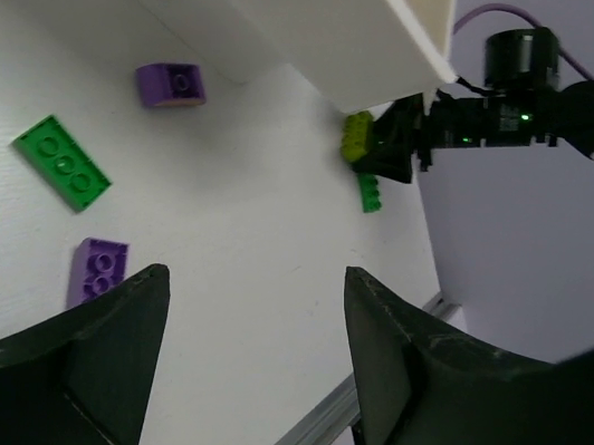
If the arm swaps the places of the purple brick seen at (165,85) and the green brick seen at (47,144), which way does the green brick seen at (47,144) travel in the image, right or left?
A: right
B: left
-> A
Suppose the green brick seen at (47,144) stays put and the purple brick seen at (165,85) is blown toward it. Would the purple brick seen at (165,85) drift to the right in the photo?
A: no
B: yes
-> A
